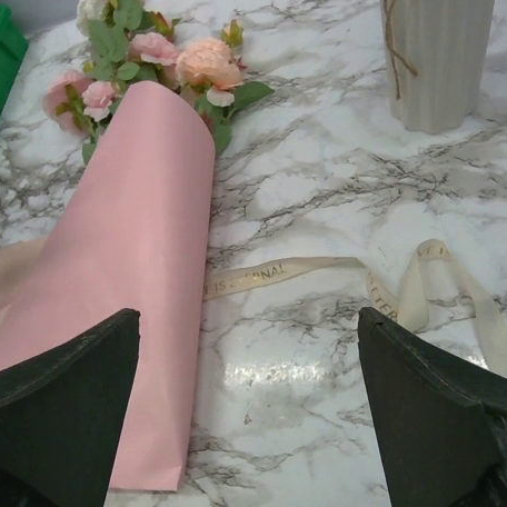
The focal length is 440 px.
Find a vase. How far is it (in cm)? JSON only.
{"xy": [435, 30], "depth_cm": 31.4}
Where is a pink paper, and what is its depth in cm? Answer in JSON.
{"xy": [126, 246], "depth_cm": 39.0}
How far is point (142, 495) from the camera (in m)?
0.385
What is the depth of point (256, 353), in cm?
40.0
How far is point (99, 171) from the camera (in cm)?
43.4
